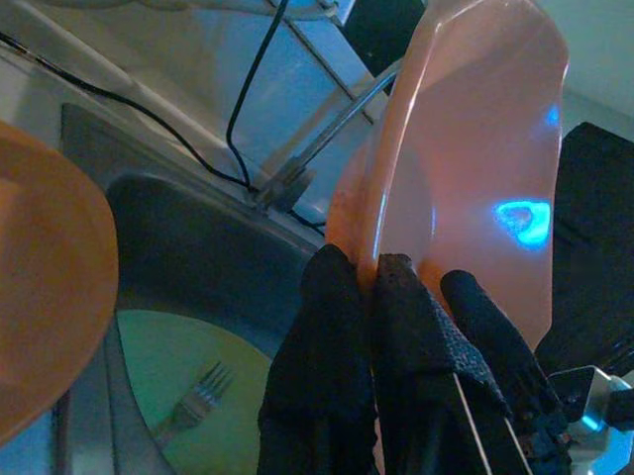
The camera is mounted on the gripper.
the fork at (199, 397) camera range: 14.6 inches.
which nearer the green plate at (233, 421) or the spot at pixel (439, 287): The spot at pixel (439, 287).
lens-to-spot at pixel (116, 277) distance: 8.7 inches.
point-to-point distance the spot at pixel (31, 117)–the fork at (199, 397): 10.7 inches.
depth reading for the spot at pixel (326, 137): 20.8 inches.
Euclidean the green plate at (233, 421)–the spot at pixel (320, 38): 17.3 inches.
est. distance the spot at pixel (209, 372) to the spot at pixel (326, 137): 12.6 inches.
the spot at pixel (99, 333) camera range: 7.7 inches.
